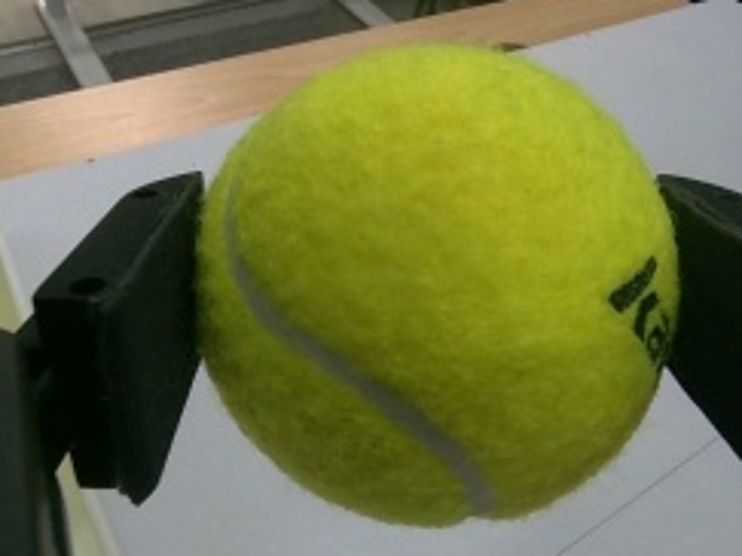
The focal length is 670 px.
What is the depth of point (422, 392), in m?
0.062
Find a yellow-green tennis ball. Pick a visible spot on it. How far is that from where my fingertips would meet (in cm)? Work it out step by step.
Where the fingertips would meet: pixel (413, 249), depth ≈ 10.8 cm
Yellow-green tennis ball: pixel (435, 282), depth ≈ 6.0 cm
Ahead = object depth − fingertip depth = 6.0 − 10.8 = -4.8 cm
Right of the fingertips ≈ 0.0 cm
Down from the fingertips ≈ 0.5 cm
Distance = √(ahead² + right² + down²) = √((-4.8)² + 0.0² + 0.5²) = 4.8 cm
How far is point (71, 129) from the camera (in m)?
0.423
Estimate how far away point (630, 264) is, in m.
0.066
